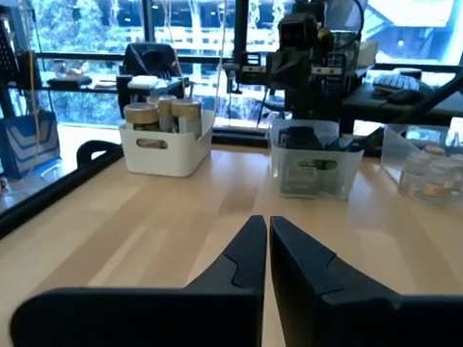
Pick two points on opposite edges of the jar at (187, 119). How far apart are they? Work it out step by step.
Real size: about 5.0 cm
Edge pixels: (175, 119), (201, 119)
Size in the image = 201 - 175 = 26 px
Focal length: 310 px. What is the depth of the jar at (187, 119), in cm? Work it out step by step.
Depth = focal length * real size / size in the image = 310 * 5.0 / 26 = 59.6 cm
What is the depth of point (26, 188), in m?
2.236
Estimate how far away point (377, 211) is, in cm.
45.7
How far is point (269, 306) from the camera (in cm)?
28.9
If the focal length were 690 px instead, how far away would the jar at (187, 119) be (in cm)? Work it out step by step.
Depth = focal length * real size / size in the image = 690 * 5.0 / 26 = 132.7 cm
